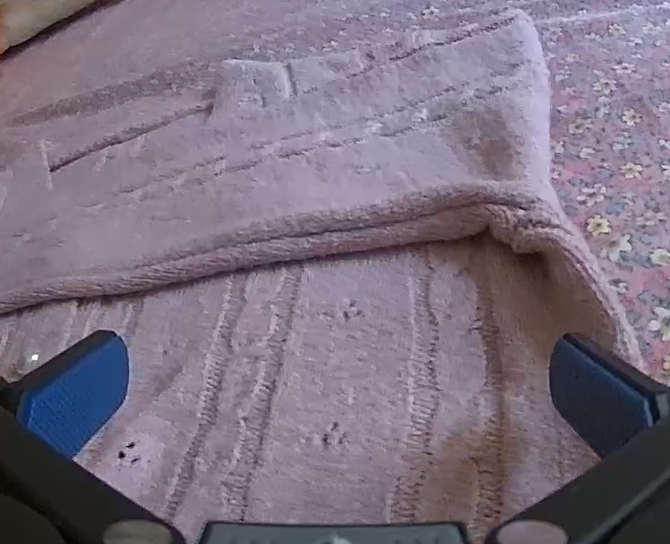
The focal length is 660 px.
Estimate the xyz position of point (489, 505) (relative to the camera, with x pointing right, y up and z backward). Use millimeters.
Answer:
(37, -57, -153)

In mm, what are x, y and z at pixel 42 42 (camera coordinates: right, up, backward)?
(-480, 362, -968)

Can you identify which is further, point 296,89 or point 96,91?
point 96,91

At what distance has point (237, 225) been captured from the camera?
26.3 cm

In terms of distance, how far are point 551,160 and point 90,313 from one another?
0.647ft

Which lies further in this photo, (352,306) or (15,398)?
(352,306)

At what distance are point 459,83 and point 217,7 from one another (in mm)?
440

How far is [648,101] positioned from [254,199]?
0.568 feet

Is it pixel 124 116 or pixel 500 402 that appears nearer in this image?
pixel 500 402

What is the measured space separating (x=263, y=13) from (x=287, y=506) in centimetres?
49.8

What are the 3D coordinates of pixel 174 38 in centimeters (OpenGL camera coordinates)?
(-15.8, 22.5, -61.1)

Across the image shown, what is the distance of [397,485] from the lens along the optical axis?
16.7cm

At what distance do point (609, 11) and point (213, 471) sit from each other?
312mm

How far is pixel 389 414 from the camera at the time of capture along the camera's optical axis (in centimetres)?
18.6

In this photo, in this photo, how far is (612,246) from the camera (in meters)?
0.207

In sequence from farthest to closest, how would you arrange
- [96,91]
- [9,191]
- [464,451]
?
[96,91] → [9,191] → [464,451]

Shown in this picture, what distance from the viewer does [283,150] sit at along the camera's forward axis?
0.308 meters

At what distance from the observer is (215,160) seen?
0.325m

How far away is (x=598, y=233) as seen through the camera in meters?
0.215

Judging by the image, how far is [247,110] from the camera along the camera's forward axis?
376 millimetres

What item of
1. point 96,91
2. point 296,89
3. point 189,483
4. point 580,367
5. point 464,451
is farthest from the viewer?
point 96,91

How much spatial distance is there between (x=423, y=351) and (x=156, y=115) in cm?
29.6

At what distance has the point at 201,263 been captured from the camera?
0.851 ft
